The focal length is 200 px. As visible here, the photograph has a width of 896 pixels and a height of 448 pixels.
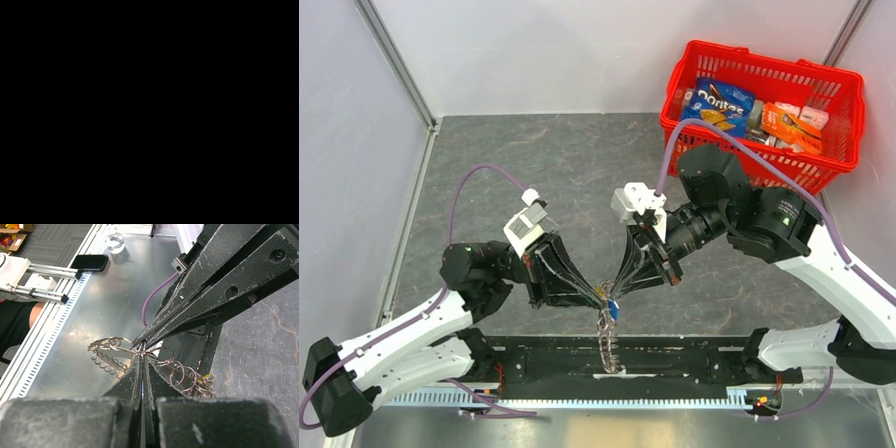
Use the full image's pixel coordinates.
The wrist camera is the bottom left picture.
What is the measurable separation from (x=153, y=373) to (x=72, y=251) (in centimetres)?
232.7

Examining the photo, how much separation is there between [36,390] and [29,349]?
0.16m

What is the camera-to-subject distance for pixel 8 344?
0.89 metres

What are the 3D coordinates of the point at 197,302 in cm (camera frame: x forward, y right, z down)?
(14.5, 3.4, -2.4)

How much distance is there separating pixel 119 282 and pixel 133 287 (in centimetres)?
6.1

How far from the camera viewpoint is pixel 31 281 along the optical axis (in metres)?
0.81

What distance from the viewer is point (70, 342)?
64.7 centimetres

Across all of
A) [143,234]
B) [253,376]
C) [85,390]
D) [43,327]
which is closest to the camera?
[253,376]

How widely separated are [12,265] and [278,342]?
3.133 ft

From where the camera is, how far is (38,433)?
0.100 ft

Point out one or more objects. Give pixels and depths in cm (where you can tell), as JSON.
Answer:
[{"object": "rings", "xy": [107, 347]}, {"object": "yellow tag", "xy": [204, 380]}, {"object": "phone", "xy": [90, 262], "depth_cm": 75.8}]

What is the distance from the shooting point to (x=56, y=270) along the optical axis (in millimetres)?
775

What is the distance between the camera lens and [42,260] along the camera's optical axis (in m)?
2.15

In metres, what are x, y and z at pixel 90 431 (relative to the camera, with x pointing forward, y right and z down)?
(0.031, -0.009, 0.015)

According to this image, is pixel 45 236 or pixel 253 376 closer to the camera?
pixel 253 376

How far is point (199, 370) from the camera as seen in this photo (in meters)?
0.53

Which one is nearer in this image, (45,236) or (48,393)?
(48,393)

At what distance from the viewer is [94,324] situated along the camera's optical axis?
65.3 cm
